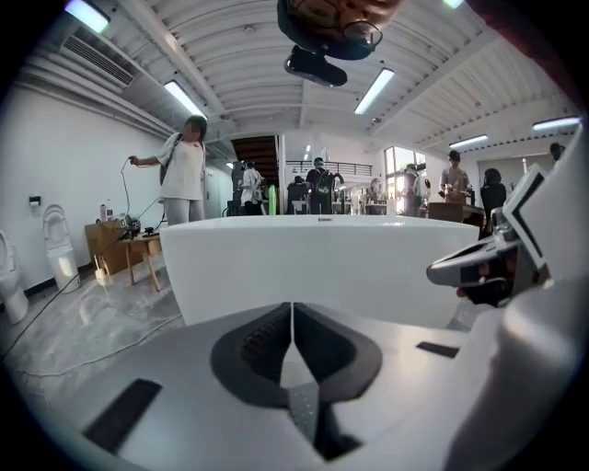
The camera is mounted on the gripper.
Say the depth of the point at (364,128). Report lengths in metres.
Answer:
2.889 m
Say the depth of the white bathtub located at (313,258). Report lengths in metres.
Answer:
0.357 m
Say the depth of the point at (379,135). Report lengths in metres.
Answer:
2.935 m
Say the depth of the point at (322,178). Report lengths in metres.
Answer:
2.223 m
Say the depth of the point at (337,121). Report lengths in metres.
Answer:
2.768 m
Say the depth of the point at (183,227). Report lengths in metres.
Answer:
0.353 m
